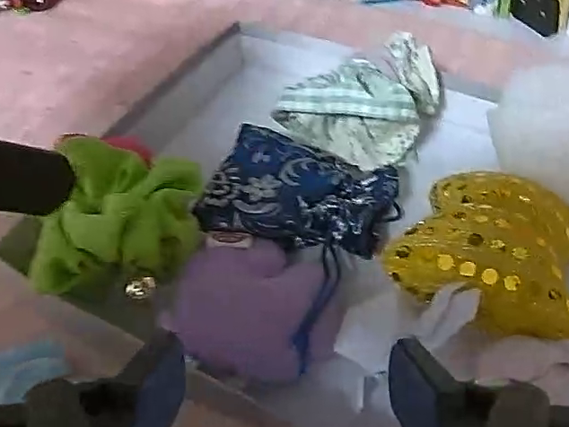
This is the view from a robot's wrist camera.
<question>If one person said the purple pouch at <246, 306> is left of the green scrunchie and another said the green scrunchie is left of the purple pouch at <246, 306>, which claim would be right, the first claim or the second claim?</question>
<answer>the second claim</answer>
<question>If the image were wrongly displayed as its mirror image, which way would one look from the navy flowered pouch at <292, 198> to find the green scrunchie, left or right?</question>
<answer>right</answer>
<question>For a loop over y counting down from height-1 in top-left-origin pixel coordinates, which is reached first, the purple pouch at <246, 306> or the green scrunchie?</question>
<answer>the purple pouch</answer>
